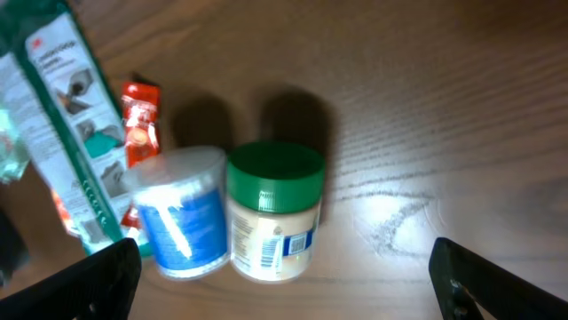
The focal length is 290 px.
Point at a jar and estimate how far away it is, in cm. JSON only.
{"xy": [275, 172], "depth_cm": 17.7}
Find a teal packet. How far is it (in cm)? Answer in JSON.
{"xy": [58, 99], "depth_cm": 29.2}
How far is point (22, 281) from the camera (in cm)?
59.2
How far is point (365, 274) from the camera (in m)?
0.24
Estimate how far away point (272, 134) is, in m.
0.23
